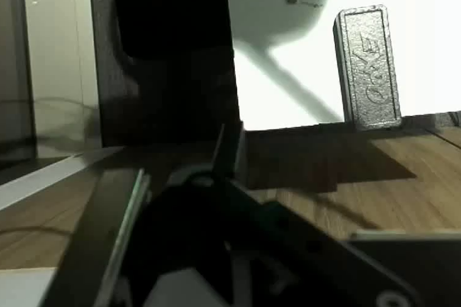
Prompt: Width across the eraser, please. I need it in inches.
Response: My estimate is 2.3 inches.

Prompt: Roughly how long would you say the eraser is, in inches?
Response: I'd say 5.0 inches.

Prompt: distance from camera to the eraser, in inches?
Response: 18.3 inches.

Prompt: I need the actual distance from the eraser near x=369, y=68 to the white tray near x=460, y=66, not the on-screen one. I need it in inches.
Response: I'd say 3.8 inches.

